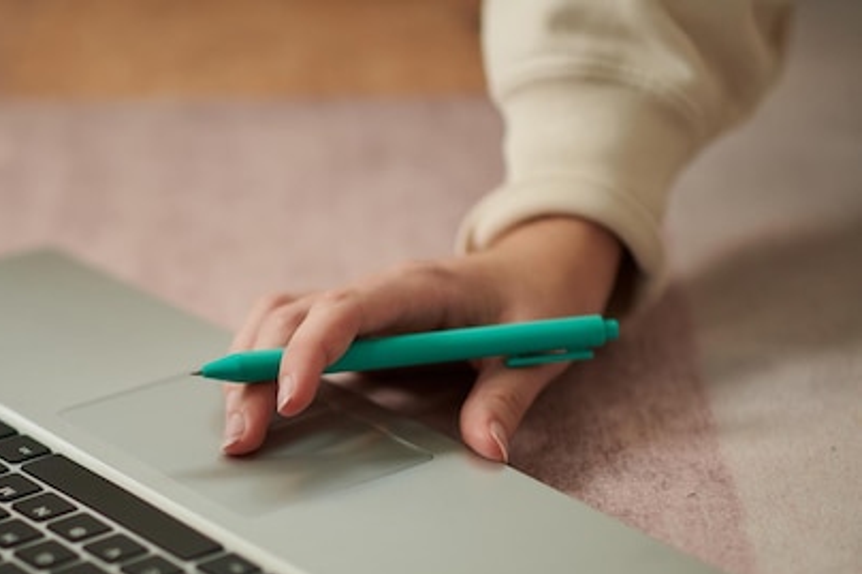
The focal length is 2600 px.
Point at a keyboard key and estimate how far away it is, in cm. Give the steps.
Pixel: (122, 506)
Edges: (30, 461), (210, 553)
Size in the image = √((210 - 30)² + (553 - 461)²) = 202 px
Actual size ≈ 6.4 cm
Distance = focal length × actual size / size in the image = 2600 × 6.4 / 202 = 82.4 cm
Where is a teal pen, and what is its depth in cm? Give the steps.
Pixel: (442, 351)
Edges: (195, 372), (617, 333)
Size in the image = √((617 - 195)² + (372 - 333)²) = 424 px
Actual size ≈ 14.9 cm
Distance = focal length × actual size / size in the image = 2600 × 14.9 / 424 = 91.4 cm
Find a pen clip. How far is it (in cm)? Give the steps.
Pixel: (547, 357)
Edges: (506, 361), (592, 353)
Size in the image = √((592 - 506)² + (361 - 353)²) = 86 px
Actual size ≈ 3.1 cm
Distance = focal length × actual size / size in the image = 2600 × 3.1 / 86 = 93.7 cm
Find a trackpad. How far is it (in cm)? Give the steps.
Pixel: (261, 476)
Edges: (65, 417), (427, 459)
Size in the image = √((427 - 65)² + (459 - 417)²) = 364 px
Actual size ≈ 12.2 cm
Distance = focal length × actual size / size in the image = 2600 × 12.2 / 364 = 87.1 cm
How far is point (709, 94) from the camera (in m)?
1.036
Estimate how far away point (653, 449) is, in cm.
92.8
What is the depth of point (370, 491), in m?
0.831
